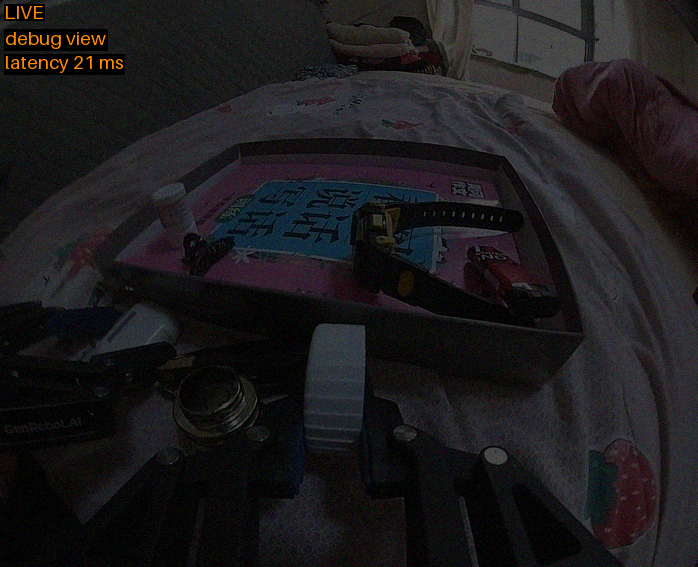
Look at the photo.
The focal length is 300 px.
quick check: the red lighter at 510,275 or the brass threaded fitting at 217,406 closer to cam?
the brass threaded fitting
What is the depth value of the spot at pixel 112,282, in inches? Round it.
~7 inches
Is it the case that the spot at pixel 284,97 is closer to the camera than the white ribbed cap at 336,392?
no
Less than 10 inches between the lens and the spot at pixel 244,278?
yes
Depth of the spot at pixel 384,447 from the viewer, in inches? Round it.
~3 inches
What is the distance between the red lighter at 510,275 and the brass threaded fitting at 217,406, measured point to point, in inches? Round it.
~5 inches
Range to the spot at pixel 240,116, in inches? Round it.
~22 inches
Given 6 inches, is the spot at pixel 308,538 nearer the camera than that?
yes
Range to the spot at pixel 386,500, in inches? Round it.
~4 inches
